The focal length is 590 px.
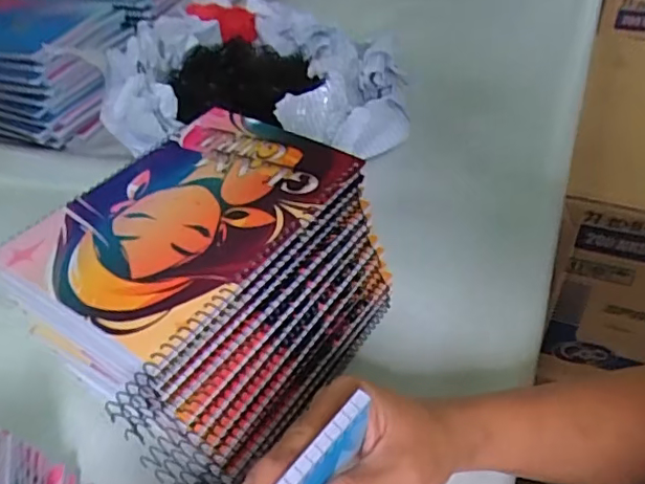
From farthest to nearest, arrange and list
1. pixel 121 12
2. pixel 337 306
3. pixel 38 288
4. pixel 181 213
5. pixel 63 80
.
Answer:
pixel 121 12 > pixel 63 80 > pixel 337 306 > pixel 181 213 > pixel 38 288

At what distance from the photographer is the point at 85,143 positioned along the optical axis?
2.264 feet

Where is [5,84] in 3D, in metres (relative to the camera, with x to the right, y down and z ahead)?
(-0.351, -0.175, 0.659)

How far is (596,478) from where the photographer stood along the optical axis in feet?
1.084

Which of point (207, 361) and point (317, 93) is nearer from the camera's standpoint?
point (207, 361)

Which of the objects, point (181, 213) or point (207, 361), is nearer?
point (207, 361)

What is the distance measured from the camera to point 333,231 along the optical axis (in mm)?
396

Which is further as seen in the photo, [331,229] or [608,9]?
[608,9]

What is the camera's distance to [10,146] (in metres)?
0.683

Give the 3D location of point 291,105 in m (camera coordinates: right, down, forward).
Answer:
(-0.031, -0.137, 0.589)

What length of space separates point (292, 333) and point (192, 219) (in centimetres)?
9.7

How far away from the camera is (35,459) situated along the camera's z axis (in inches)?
14.63

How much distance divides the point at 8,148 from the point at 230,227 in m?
0.455

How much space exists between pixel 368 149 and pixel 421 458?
385 millimetres

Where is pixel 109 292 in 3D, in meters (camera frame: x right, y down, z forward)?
(-0.117, 0.028, 0.325)

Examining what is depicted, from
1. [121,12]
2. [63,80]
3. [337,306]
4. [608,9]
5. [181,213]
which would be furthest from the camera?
[608,9]

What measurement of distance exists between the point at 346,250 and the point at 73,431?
0.232 meters

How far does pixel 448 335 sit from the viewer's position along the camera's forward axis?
46.4 centimetres

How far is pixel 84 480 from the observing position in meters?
0.393

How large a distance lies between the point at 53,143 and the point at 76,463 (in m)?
0.411

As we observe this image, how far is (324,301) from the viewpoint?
40.4 cm

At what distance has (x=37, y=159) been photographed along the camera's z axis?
2.168 feet

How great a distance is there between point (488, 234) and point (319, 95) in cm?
22.0
